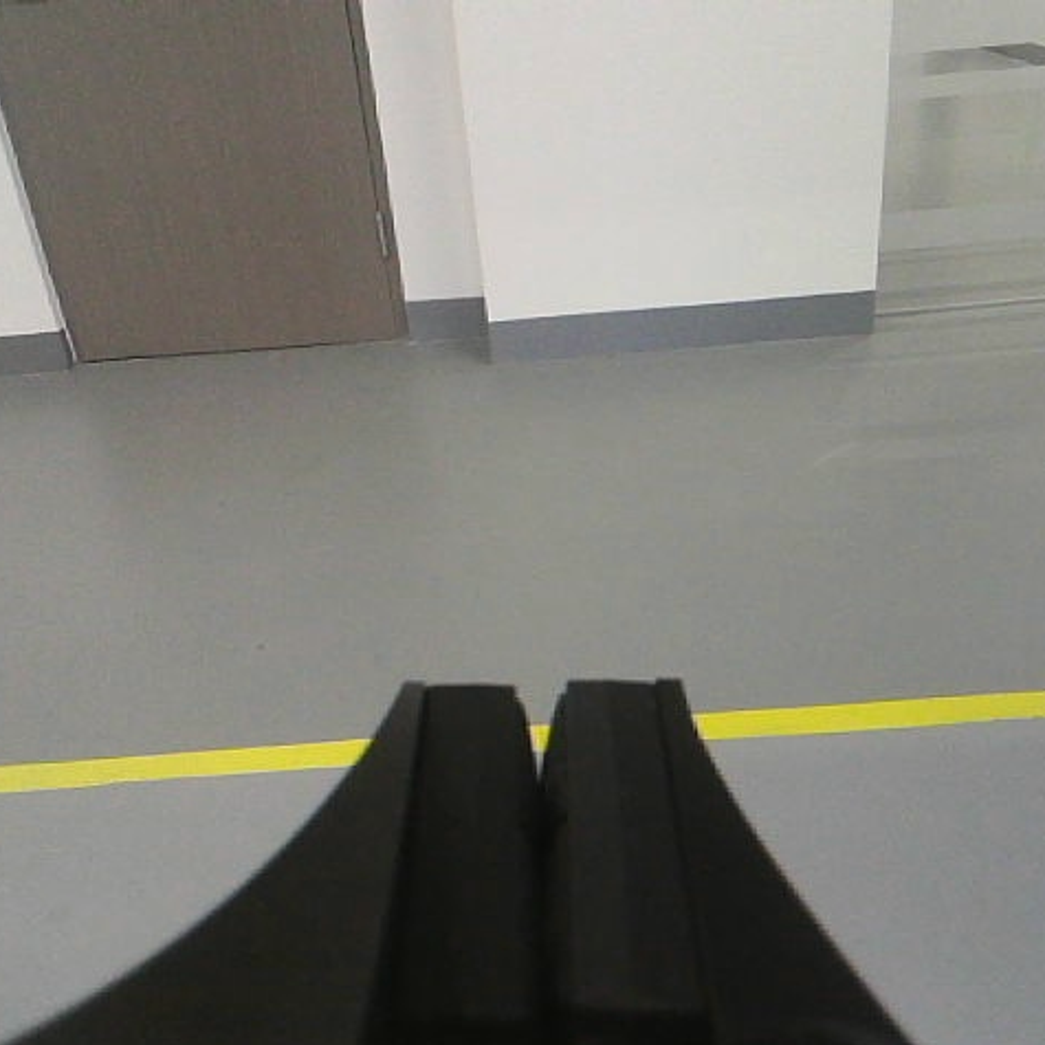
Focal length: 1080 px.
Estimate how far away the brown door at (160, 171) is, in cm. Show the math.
Real size: about 87.2 cm
Opposite edges: (25, 182), (380, 155)
Apparent size = sqrt((380 - 25)^2 + (182 - 155)^2) = 356 px
Distance from the camera = focal length * real size / apparent size = 1080 * 87.2 / 356 = 264.5 cm
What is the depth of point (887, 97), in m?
2.459
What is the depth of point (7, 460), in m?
2.371
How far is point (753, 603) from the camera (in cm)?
164.7
